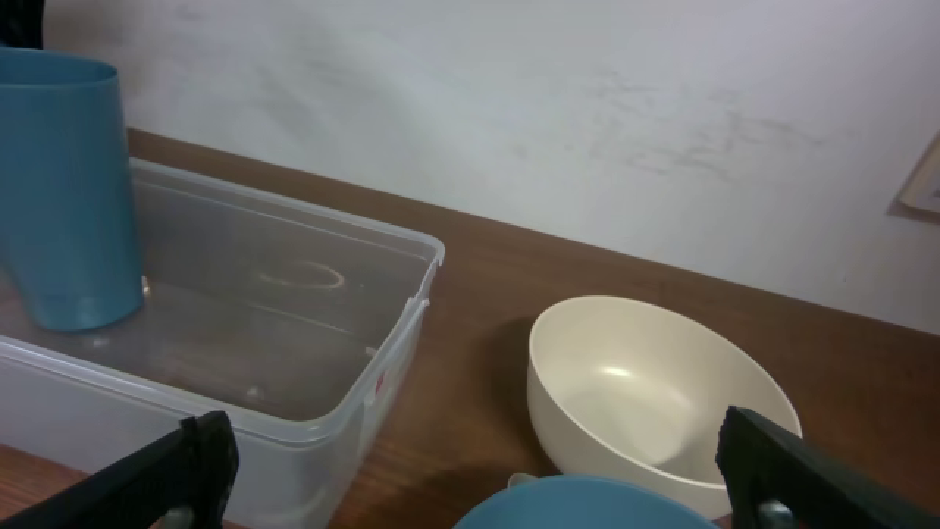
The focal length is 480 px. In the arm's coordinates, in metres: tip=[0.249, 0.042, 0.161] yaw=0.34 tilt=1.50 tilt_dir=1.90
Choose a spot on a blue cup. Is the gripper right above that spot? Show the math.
Blue cup: pixel (69, 252)
Where the gripper would land: below the image
Offset right in the image ≈ -0.236 m
Offset up in the image ≈ 0.195 m
Image right, in the arm's axes = (cos(yaw), sin(yaw)) = (cos(0.34), sin(0.34)) = (0.943, 0.333)
Image up, in the arm's axes = (-sin(yaw), cos(yaw)) = (-0.333, 0.943)
Move = offset right · image right + offset up · image up = -0.236 · (0.943, 0.333) + 0.195 · (-0.333, 0.943) = (-0.287, 0.105) m
New position = tip + move = (0.249, 0.042) + (-0.287, 0.105) = (-0.038, 0.147) m
Length of the move = √((-0.287)² + 0.105²) = 0.306 m
Lined up (within 0.02 m)? 0.306 ≥ 0.02, so no
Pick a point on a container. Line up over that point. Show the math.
Container: pixel (269, 337)
Where the gripper would land: below the image
Offset right in the image ≈ -0.125 m
Offset up in the image ≈ 0.226 m
Image right, in the arm's axes = (cos(yaw), sin(yaw)) = (cos(0.34), sin(0.34)) = (0.943, 0.333)
Image up, in the arm's axes = (-sin(yaw), cos(yaw)) = (-0.333, 0.943)
Move = offset right · image right + offset up · image up = -0.125 · (0.943, 0.333) + 0.226 · (-0.333, 0.943) = (-0.193, 0.171) m
New position = tip + move = (0.249, 0.042) + (-0.193, 0.171) = (0.056, 0.213) m
Length of the move = √((-0.193)² + 0.171²) = 0.258 m
Lined up to begin with (within 0.02 m)? 0.258 ≥ 0.02, so no
